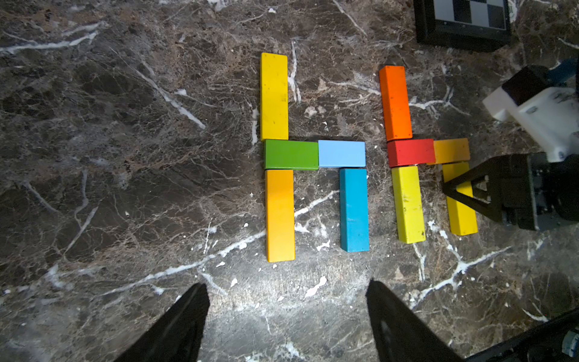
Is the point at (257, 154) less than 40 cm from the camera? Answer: Yes.
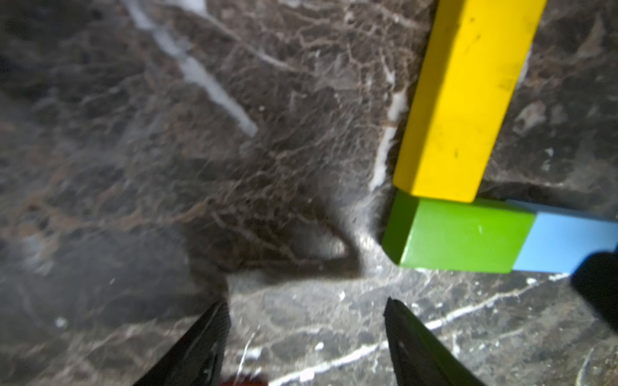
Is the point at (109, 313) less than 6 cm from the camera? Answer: No.
